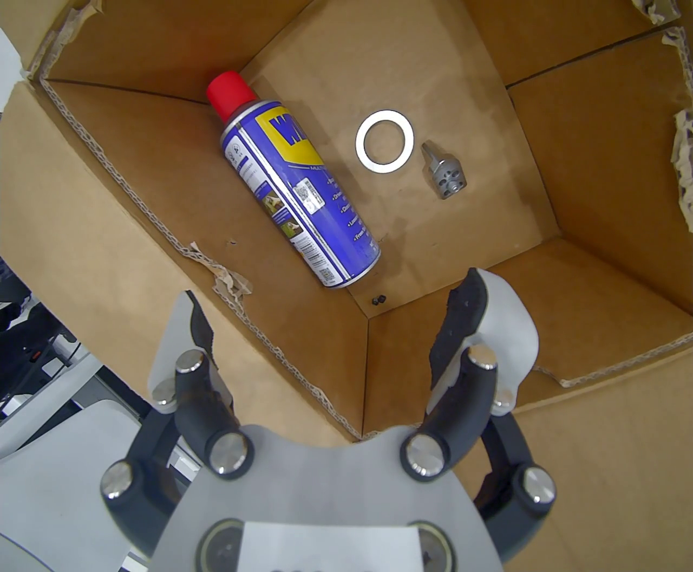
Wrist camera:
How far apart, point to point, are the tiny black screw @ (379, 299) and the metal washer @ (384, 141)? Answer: I get 16.7 cm.
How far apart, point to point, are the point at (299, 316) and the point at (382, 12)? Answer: I get 25.1 cm.
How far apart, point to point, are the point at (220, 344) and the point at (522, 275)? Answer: I get 26.0 cm.
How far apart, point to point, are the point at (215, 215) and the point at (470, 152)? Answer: I get 22.1 cm.
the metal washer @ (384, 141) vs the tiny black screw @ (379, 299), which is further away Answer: The more distant is the tiny black screw.
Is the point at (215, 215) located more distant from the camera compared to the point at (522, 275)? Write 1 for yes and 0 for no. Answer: 0
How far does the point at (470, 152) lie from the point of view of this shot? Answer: Close to 22.4 cm.
